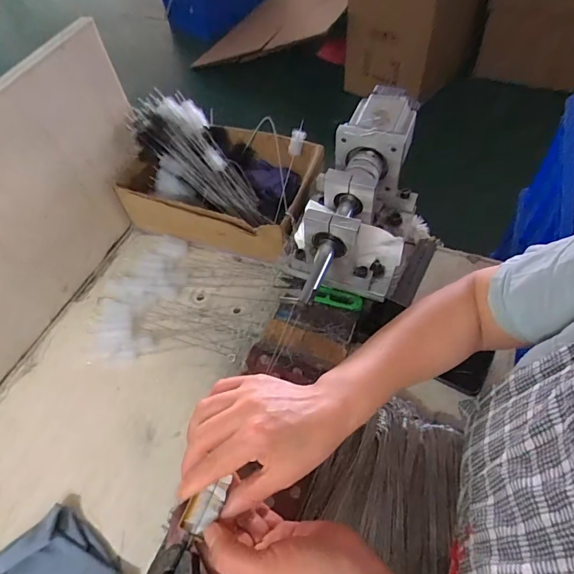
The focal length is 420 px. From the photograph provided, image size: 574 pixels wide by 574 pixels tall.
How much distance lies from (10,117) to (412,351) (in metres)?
0.521

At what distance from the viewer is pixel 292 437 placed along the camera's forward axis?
0.301m

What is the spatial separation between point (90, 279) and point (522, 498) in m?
0.623

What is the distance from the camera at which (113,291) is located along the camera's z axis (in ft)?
2.018

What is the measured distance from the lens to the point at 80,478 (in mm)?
479

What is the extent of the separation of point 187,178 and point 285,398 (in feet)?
1.455

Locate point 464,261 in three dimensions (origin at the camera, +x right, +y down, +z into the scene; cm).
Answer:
(26.2, -3.8, 61.4)

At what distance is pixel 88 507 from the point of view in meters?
0.462

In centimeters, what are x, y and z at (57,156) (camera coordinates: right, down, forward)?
(-30.9, -17.6, 55.9)

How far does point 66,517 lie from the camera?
1.477 feet

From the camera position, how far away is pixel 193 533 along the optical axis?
0.306 metres

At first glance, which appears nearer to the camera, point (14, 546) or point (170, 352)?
point (14, 546)

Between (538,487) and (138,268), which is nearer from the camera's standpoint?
(538,487)

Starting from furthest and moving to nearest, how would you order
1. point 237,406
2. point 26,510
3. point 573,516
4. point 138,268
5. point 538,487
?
point 138,268 > point 26,510 > point 237,406 > point 538,487 > point 573,516

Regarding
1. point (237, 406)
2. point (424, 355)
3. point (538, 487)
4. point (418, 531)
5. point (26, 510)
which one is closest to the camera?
point (538, 487)

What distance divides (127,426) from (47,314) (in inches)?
8.57

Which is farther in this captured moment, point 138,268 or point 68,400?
point 138,268

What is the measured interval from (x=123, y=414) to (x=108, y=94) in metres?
0.439

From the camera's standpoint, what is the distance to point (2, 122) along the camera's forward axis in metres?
0.484

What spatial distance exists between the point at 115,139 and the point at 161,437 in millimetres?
432

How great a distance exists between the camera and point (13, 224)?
52.5 cm

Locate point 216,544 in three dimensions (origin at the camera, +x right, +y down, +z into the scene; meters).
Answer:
(-0.049, 0.178, 0.288)

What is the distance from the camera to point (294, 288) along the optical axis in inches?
21.98
